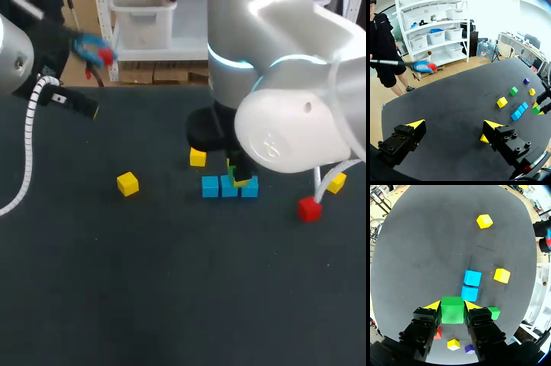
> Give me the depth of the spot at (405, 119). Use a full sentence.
From the viewpoint of this photo, the spot at (405, 119) is 25.5 cm away.
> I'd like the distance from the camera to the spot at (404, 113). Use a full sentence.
Measured from the camera, the spot at (404, 113) is 27.3 cm away.
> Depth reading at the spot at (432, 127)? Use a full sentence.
From the viewpoint of this photo, the spot at (432, 127) is 25.1 cm away.
